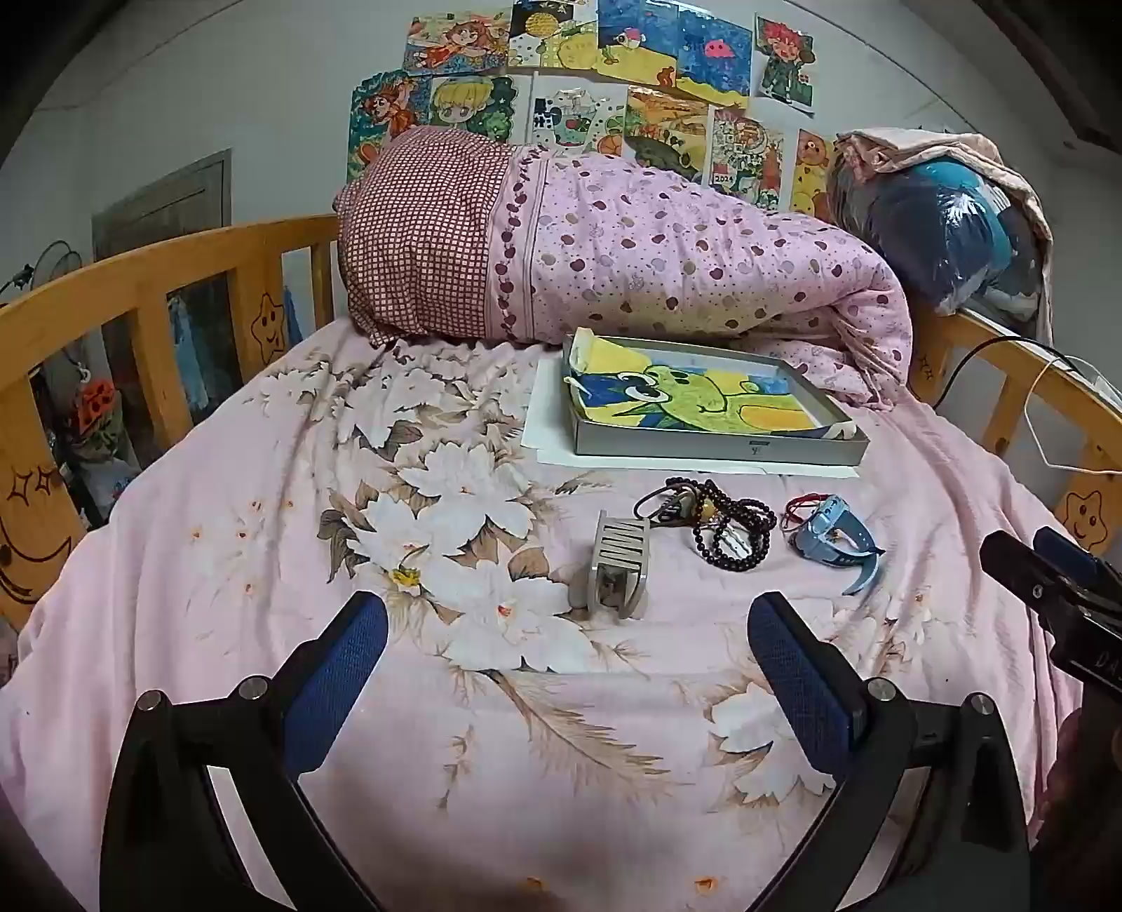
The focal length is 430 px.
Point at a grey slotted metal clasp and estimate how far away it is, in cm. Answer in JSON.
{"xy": [617, 577], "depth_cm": 22.7}
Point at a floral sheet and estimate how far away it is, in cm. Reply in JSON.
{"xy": [527, 752], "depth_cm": 16.9}
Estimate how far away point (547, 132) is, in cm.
94.6
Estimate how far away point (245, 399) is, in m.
0.36
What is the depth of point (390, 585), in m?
0.23
